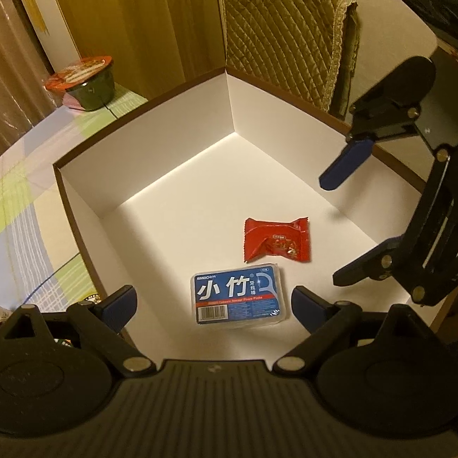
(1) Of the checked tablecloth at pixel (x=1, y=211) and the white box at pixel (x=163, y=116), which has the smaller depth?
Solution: white box
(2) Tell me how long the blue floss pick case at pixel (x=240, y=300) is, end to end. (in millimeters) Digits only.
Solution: 82
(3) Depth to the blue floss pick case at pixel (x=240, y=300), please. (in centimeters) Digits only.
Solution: 22.9
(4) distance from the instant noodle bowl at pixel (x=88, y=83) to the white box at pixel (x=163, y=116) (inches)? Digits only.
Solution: 11.1
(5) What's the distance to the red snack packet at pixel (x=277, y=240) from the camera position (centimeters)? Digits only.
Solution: 25.8
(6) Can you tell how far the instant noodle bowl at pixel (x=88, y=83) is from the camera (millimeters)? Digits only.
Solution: 431
